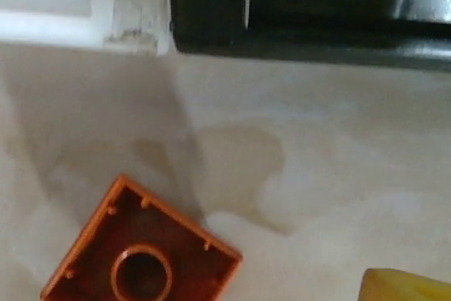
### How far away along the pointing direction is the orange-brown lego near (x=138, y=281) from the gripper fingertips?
0.4 in forward.

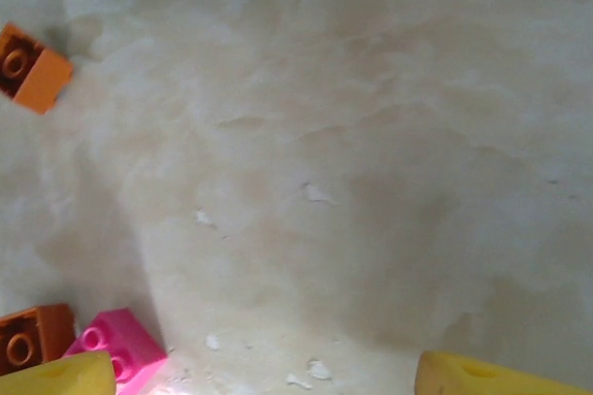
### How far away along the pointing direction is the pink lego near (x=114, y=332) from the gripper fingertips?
2.5 in forward.

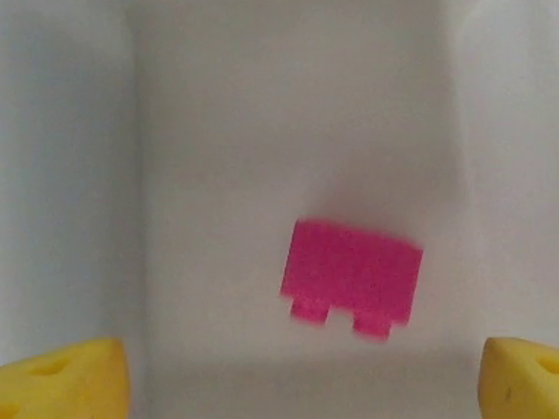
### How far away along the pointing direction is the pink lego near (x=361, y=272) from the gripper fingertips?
1.7 in forward.

